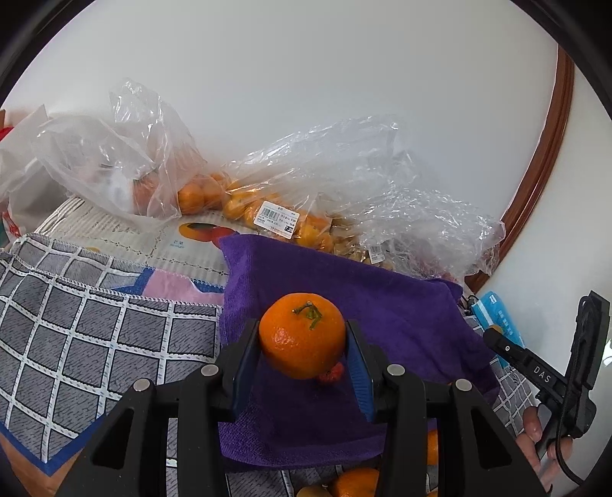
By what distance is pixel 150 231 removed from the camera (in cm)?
22.8

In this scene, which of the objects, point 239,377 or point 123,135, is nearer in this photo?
point 239,377

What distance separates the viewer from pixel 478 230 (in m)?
0.251

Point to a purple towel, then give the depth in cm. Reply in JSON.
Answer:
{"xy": [402, 317], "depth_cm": 28.6}

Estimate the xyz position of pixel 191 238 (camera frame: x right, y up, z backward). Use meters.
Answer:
(-0.128, 0.032, -0.251)

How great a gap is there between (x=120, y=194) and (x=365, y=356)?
27.6 cm

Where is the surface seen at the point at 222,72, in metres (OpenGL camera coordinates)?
(-0.122, 0.297, -0.254)

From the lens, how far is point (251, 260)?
8.24 inches

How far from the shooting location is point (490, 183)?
1.423ft

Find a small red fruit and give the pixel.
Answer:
(332,375)

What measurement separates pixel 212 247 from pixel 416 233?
0.952 ft

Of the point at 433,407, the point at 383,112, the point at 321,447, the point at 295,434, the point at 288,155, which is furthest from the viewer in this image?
the point at 383,112

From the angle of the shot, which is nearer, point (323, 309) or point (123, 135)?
point (323, 309)

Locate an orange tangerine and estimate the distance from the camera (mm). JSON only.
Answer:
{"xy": [302, 338], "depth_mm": 96}

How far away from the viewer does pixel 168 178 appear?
0.171m

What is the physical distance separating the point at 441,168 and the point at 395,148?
0.126 metres

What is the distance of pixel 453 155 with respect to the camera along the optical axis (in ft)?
1.261

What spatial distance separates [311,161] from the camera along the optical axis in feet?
0.996

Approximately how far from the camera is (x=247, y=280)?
18.7 cm

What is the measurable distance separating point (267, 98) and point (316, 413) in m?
0.402
